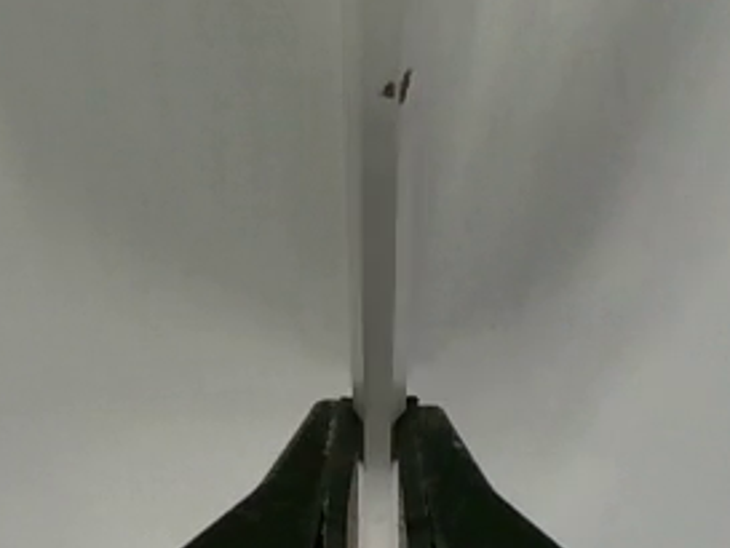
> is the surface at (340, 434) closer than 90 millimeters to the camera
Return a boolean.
False
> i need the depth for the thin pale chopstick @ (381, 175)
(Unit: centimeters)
12.0 centimeters.
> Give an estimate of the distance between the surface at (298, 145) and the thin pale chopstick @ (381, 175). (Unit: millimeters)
10 millimeters.
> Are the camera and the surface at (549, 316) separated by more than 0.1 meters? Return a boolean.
True
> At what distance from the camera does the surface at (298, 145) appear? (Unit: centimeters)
11.6 centimeters.
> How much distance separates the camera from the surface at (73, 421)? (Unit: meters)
0.173 meters.
